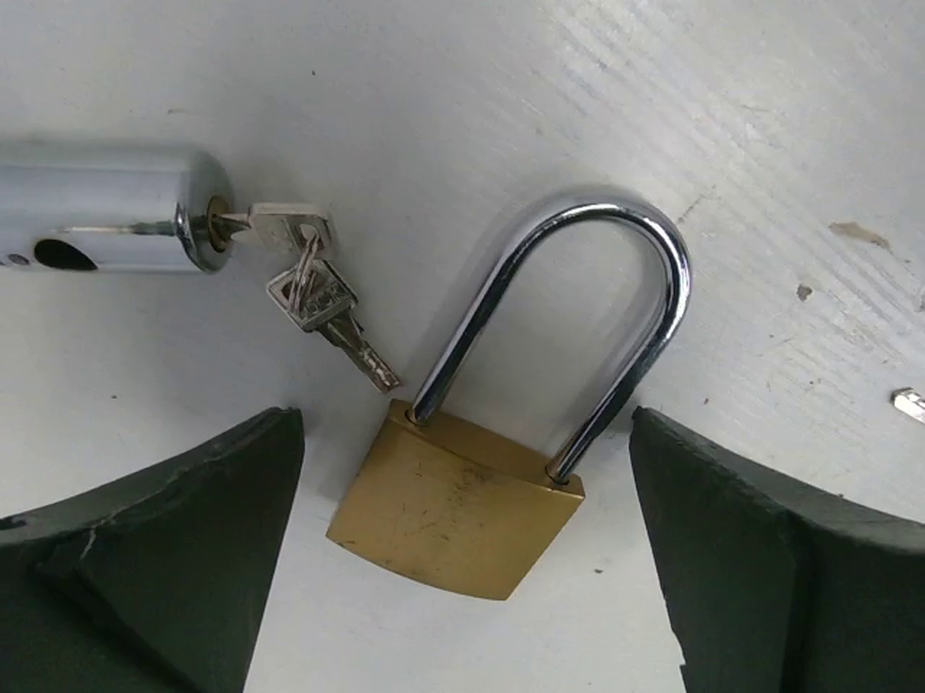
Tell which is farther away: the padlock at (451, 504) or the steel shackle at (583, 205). the padlock
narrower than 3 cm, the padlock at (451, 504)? no
